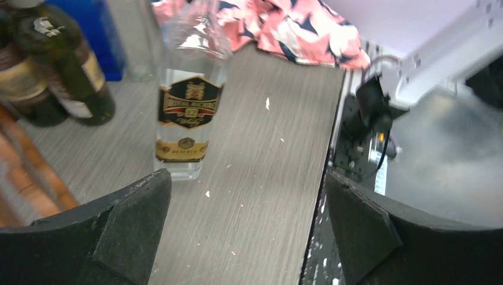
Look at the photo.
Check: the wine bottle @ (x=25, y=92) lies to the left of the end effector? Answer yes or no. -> Yes
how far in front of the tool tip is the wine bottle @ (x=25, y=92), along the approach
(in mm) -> 207 mm
